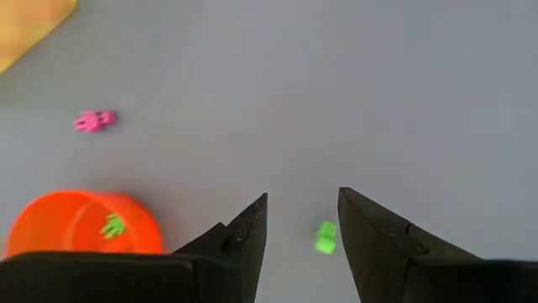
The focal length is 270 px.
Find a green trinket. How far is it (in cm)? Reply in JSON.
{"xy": [324, 237], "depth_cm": 20.5}
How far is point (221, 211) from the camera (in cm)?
23.0
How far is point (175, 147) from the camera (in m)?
0.233
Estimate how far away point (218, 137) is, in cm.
22.8
